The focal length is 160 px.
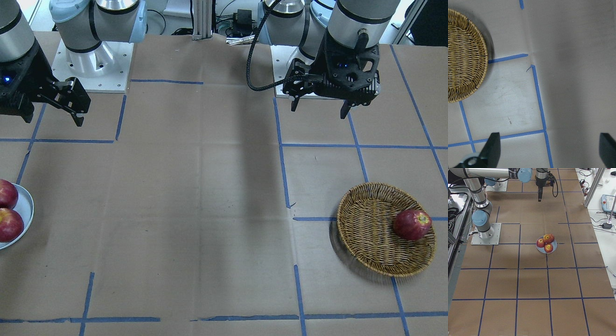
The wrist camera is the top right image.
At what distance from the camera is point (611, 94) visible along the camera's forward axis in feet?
1.527

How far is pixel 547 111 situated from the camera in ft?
1.576

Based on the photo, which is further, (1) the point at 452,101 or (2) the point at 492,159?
(1) the point at 452,101

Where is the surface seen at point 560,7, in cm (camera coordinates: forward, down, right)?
(42.7, -20.4, 7.6)

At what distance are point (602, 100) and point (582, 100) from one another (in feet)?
0.190

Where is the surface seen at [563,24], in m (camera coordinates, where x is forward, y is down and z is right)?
(0.435, -0.160, 0.085)

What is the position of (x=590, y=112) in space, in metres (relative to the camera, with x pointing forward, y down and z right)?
(0.477, 0.085, 0.174)

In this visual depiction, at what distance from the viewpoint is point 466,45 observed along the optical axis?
44.8 centimetres

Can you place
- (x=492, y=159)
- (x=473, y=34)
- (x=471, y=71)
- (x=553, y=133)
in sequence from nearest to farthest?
(x=492, y=159) → (x=473, y=34) → (x=471, y=71) → (x=553, y=133)

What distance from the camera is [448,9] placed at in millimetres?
407

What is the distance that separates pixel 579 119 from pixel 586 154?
116 mm

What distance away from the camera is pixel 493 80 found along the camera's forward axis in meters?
0.468

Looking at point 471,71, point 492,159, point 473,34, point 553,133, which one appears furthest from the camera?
point 553,133

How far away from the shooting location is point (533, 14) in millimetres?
433

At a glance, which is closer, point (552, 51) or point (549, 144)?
point (552, 51)

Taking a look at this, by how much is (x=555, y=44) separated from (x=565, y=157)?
34.8 centimetres

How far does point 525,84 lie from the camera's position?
46.8cm

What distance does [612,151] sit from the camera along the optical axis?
0.120 m

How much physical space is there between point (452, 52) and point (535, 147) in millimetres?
374

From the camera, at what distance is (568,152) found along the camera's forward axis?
0.503 metres

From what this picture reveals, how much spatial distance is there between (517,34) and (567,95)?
223 millimetres

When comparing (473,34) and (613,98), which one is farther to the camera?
(613,98)

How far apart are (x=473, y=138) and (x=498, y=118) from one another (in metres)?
0.106
